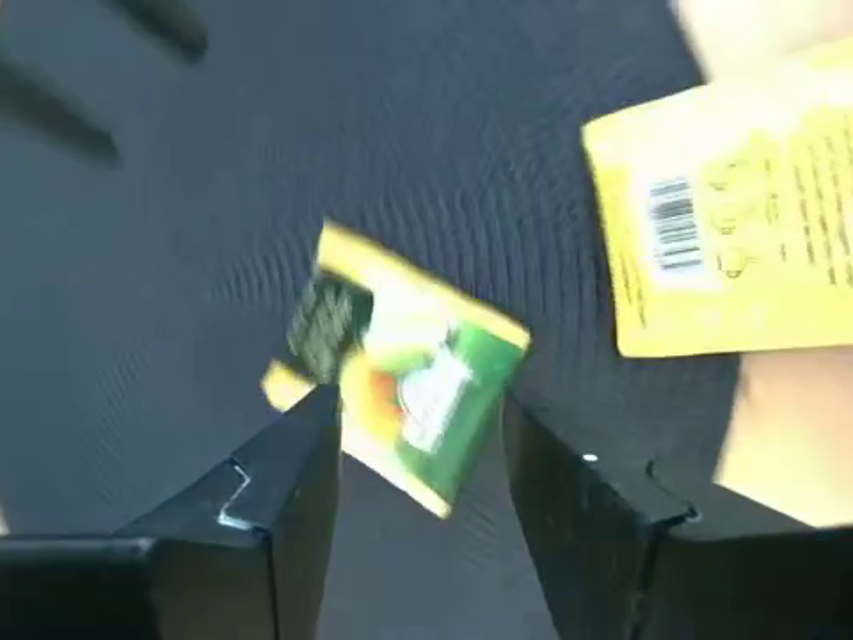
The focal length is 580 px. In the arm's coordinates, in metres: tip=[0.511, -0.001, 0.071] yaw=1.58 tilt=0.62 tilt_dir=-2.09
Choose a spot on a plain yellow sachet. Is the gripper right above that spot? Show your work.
Plain yellow sachet: pixel (770, 216)
Spot straight below the gripper: (536, 368)
Gap right in the picture ≈ 0.054 m
Gap up in the picture ≈ 0.041 m
Picture right, in the arm's axes = (cos(yaw), sin(yaw)) = (cos(1.58), sin(1.58)) = (-0.009, 1.000)
Picture up, in the arm's axes = (-sin(yaw), cos(yaw)) = (-1.000, -0.009)
Move = gap right × picture right + gap up × picture up = 0.054 × (-0.009, 1.000) + 0.041 × (-1.000, -0.009) = (-0.041, 0.054) m
New position = tip + move = (0.511, -0.001) + (-0.041, 0.054) = (0.470, 0.053) m
Distance to move = √((-0.041)² + 0.054²) = 0.068 m
Lined up (within 0.02 m)? 0.068 ≥ 0.02, so no
